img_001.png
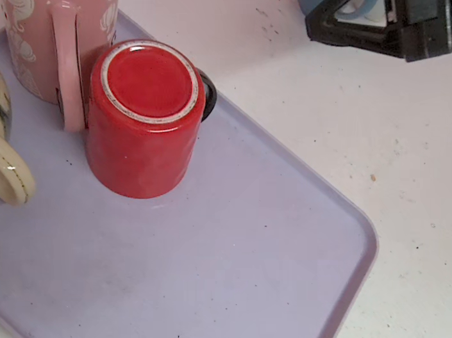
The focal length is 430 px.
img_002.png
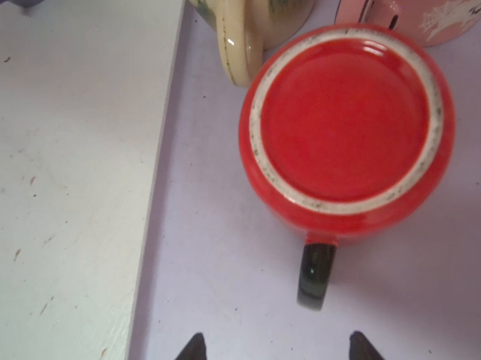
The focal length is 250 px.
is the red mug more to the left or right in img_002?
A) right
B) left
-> A)
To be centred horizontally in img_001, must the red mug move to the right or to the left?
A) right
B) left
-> A)
